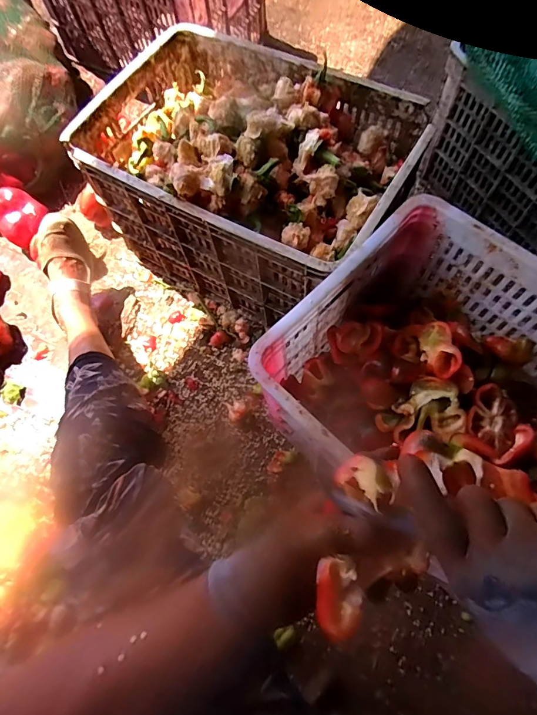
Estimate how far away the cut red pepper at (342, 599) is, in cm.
27.9
